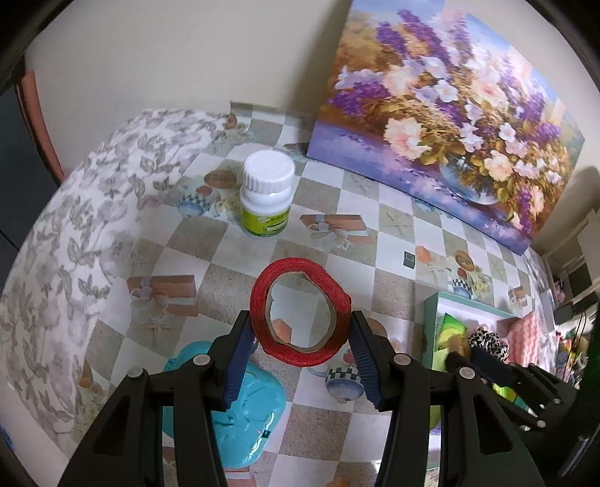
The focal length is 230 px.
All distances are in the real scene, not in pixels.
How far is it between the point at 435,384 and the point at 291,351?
7.2 centimetres

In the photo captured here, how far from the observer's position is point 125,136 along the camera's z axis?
0.35 m

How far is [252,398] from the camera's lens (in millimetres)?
126

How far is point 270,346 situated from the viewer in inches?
4.34

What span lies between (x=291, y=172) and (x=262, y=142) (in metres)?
0.23

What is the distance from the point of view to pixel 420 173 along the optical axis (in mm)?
347

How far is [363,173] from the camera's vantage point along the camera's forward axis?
37.3 cm

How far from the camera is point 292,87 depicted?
366mm

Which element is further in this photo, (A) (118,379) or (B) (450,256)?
(B) (450,256)

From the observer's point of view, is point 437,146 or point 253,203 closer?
point 253,203

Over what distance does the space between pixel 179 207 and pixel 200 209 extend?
33 millimetres

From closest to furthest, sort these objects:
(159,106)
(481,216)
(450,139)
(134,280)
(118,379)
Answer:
(118,379) < (134,280) < (450,139) < (481,216) < (159,106)

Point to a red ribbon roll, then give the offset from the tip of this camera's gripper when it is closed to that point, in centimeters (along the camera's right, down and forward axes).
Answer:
(300,311), offset (0.2, 2.5, 11.8)

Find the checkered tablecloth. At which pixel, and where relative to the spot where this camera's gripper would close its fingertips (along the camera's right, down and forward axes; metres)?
(338, 232), offset (0.053, -0.068, 0.178)

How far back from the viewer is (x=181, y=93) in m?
0.39

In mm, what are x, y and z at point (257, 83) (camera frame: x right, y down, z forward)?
(-84, -356, 366)

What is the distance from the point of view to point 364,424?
7.67 inches

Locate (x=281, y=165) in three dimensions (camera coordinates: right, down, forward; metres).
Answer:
(-0.016, -0.089, 0.208)

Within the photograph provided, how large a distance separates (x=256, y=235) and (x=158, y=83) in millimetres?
515
